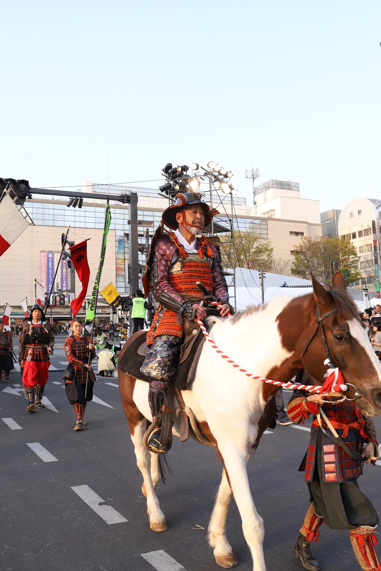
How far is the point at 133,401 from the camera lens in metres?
5.22

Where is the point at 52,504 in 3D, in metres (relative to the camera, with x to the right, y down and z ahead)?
(-1.42, 2.25, 5.39)

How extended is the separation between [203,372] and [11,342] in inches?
677

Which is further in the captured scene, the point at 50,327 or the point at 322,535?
the point at 50,327

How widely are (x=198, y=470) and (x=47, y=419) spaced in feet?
17.3

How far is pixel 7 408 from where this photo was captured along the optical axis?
12.4 meters

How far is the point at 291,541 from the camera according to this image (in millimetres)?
4303

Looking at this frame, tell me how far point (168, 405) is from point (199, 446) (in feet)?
12.5

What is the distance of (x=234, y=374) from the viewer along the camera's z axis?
355cm

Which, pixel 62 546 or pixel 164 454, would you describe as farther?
pixel 164 454

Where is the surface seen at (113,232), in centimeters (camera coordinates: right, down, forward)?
(-1163, -796, 7932)

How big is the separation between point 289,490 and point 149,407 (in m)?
2.04

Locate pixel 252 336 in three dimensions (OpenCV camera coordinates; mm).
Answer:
(426, 348, 3576)

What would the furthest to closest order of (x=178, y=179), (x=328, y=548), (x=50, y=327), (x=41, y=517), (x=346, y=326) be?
(x=178, y=179), (x=50, y=327), (x=41, y=517), (x=328, y=548), (x=346, y=326)

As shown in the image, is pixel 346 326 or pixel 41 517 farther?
pixel 41 517

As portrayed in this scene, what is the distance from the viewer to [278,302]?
358cm

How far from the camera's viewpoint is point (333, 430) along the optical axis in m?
3.29

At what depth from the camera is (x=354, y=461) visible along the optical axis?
11.2 ft

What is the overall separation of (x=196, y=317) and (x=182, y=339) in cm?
26

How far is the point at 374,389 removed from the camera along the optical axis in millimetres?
2895

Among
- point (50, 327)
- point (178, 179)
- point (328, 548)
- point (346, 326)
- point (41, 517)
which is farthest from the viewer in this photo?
point (178, 179)

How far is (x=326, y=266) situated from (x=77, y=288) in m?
38.0

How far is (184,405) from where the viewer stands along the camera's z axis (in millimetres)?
4194
